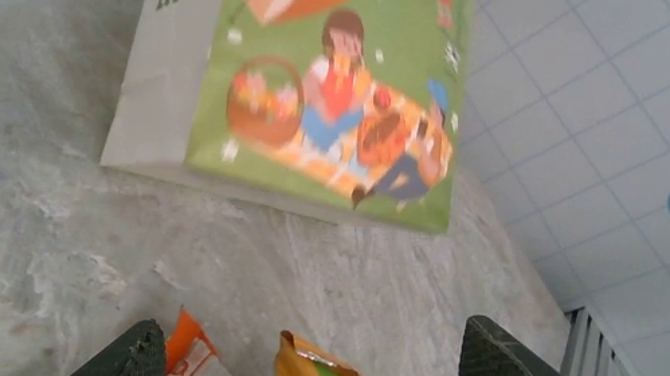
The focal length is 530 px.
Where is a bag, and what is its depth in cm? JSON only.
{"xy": [302, 38], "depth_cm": 27.2}
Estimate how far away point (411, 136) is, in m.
0.33
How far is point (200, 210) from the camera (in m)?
0.36
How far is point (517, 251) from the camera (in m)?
0.68
